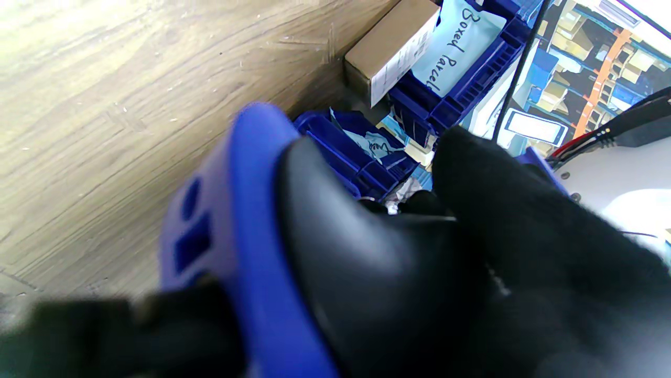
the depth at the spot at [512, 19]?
40.5 centimeters
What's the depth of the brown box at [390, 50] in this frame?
33.2 centimeters
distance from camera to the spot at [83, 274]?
25.2 centimeters
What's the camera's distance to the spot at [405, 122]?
51.8 centimeters
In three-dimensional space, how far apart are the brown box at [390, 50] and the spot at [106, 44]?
27.3 centimeters
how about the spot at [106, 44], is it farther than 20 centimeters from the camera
no
